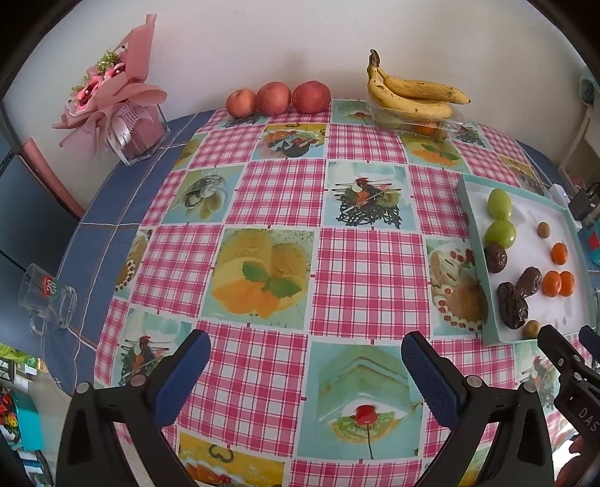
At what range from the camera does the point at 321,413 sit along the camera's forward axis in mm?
174

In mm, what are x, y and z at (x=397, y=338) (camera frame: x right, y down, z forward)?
(90, 72, 202)

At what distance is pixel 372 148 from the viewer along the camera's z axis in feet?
1.046

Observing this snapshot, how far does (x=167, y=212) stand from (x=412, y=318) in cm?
36.4

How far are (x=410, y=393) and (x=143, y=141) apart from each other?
2.133ft

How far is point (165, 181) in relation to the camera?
0.349 m

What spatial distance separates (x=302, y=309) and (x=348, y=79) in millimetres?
488

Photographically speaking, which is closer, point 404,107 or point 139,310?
point 139,310

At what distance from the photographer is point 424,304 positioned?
0.213 m

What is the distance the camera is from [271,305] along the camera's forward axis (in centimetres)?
23.0

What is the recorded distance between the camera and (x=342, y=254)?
248 mm

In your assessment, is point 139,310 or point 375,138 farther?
point 375,138

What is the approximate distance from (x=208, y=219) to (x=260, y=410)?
242mm

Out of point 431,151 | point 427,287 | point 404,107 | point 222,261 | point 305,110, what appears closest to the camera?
point 427,287

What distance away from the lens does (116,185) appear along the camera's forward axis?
384 millimetres

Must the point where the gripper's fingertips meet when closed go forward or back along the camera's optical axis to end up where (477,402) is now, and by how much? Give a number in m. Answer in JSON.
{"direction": "back", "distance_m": 0.082}

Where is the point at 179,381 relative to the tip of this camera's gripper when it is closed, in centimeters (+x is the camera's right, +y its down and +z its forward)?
(-4.8, 1.1, -5.9)

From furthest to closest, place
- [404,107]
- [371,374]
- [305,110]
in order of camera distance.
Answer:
[305,110] → [404,107] → [371,374]

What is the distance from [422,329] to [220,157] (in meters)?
0.392

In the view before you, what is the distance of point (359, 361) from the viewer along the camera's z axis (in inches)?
7.71

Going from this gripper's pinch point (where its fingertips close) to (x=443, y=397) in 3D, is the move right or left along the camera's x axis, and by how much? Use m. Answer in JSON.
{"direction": "right", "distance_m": 0.051}

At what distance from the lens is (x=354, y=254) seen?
0.809 feet

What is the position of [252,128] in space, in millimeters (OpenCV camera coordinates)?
(-98, -261, 381)

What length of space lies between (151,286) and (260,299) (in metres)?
0.155

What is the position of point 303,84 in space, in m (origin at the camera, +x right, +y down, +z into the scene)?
(0.000, -0.355, 0.355)

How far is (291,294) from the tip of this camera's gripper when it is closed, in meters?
0.104

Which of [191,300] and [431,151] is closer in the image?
[191,300]
